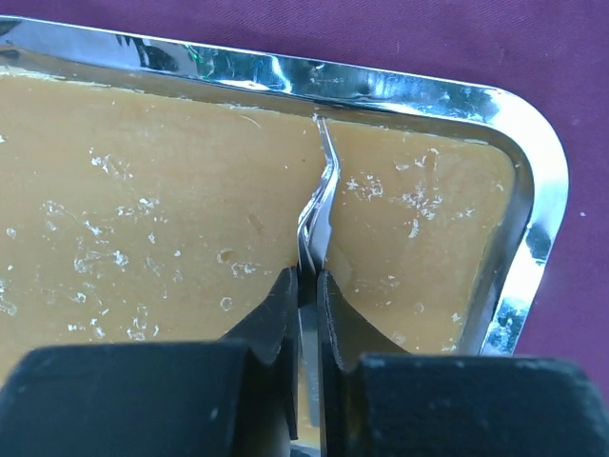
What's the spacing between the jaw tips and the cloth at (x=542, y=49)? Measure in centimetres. 11.4 cm.
